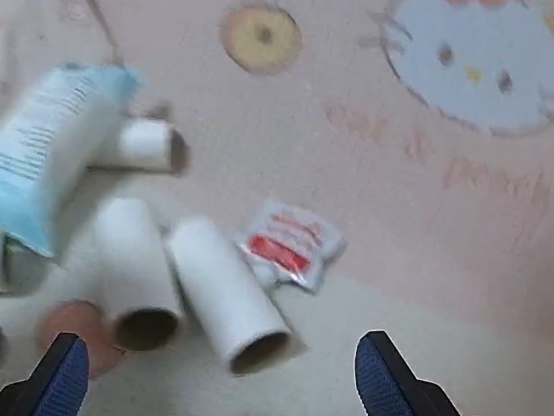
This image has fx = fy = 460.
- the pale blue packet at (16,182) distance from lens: 286 millimeters.
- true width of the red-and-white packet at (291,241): 66 millimeters.
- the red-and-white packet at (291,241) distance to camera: 337 millimeters.
